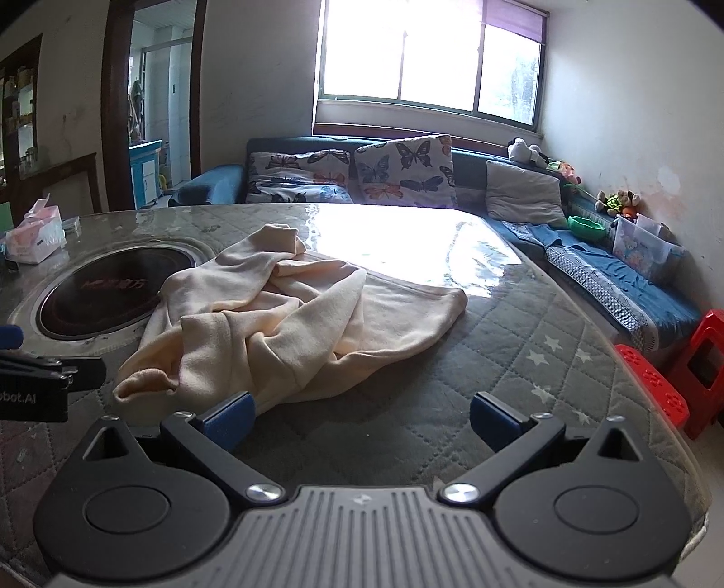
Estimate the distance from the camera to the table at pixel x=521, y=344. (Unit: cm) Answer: 30.7 cm
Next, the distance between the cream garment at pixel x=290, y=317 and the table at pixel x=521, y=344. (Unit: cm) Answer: 22.1 cm
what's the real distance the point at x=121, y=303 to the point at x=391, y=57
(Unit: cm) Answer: 300.4 cm
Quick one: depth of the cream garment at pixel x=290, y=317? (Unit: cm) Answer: 23.9 cm
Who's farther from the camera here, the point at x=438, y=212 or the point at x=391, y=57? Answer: The point at x=391, y=57
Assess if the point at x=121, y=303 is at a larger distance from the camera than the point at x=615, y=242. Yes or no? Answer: No
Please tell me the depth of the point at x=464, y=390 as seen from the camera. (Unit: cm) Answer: 25.1 cm
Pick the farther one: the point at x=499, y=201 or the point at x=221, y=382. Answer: The point at x=499, y=201
